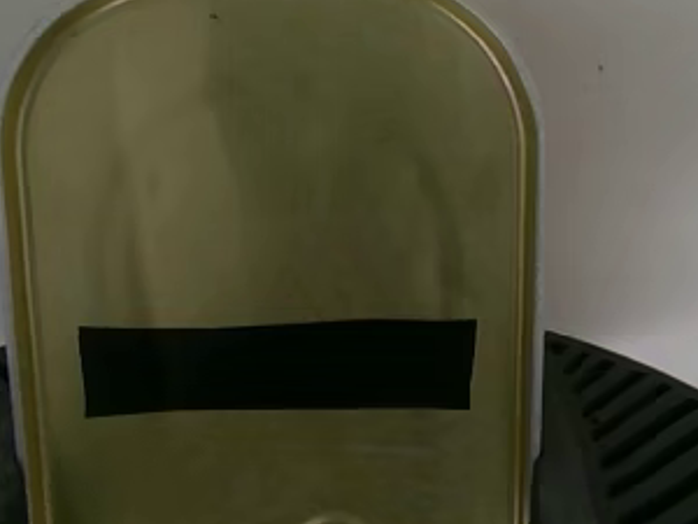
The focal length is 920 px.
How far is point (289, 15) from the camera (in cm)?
8.7
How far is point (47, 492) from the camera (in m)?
0.10
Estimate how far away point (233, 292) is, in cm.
9.6
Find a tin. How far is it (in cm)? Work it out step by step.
Location: (266, 203)
Endpoints: (18, 420), (539, 409)
Apparent size = sqrt((539 - 18)^2 + (420 - 409)^2) = 521 px
Actual size ≈ 5.6 cm
Distance = focal length * actual size / apparent size = 920 * 5.6 / 521 = 9.9 cm
